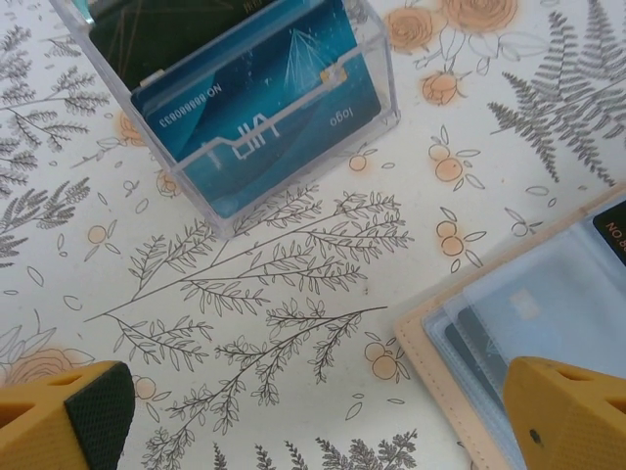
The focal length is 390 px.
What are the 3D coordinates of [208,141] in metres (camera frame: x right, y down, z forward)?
(-0.041, -0.038, 0.157)

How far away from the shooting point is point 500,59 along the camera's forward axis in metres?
0.20

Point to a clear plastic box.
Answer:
(245, 98)

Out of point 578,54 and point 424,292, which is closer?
point 424,292

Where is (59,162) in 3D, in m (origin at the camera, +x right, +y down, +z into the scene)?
(-0.131, -0.038, 0.201)

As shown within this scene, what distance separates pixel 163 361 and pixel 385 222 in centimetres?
11.9

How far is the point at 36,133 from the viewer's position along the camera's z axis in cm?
20.6

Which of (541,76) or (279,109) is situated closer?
(279,109)

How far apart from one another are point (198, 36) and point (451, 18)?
0.443 ft

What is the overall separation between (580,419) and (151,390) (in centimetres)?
16.0

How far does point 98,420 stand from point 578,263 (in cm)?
17.7

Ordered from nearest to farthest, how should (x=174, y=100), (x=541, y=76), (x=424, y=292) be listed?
(x=174, y=100), (x=424, y=292), (x=541, y=76)

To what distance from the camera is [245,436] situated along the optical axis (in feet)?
0.53

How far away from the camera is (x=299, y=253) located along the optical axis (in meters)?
0.18

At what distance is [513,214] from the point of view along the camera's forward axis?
17.6 cm

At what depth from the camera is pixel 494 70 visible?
194 mm

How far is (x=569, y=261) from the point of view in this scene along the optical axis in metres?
0.16

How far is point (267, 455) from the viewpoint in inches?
6.27
